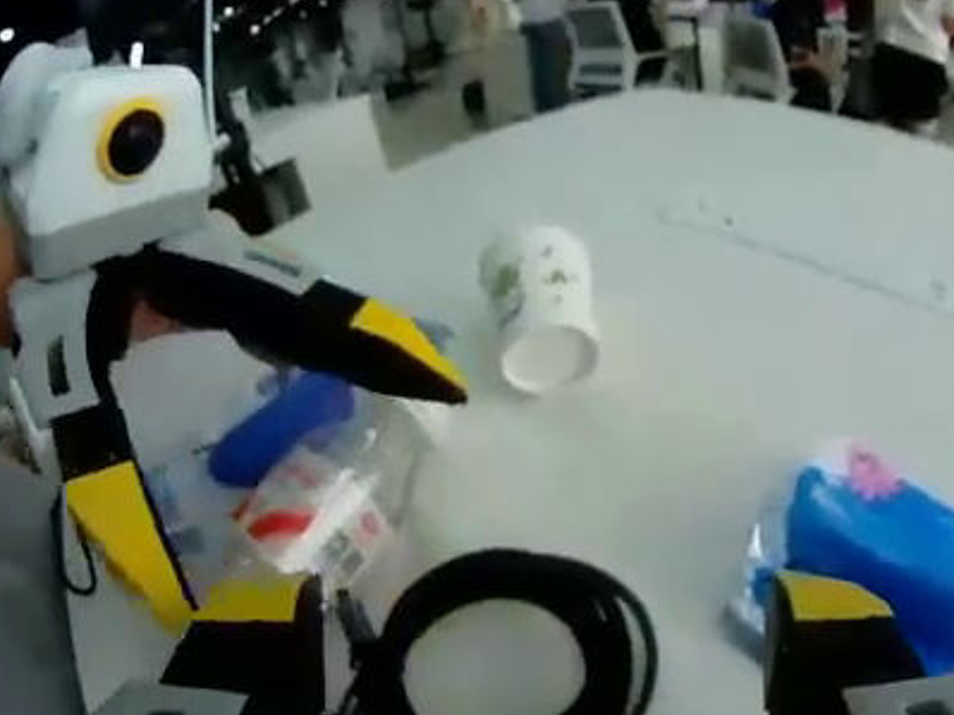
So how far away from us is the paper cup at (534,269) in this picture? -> 279 mm.
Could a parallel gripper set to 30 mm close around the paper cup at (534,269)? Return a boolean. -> False
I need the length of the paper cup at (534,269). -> 98 mm.
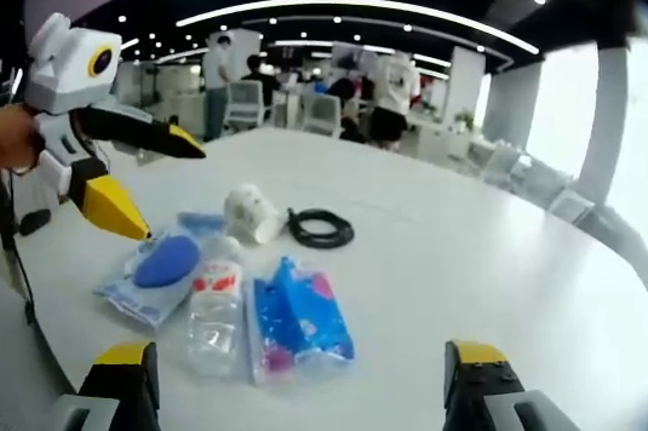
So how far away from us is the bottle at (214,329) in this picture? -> 213 mm.
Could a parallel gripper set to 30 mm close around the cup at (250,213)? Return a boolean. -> False
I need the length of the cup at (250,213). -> 102 mm.
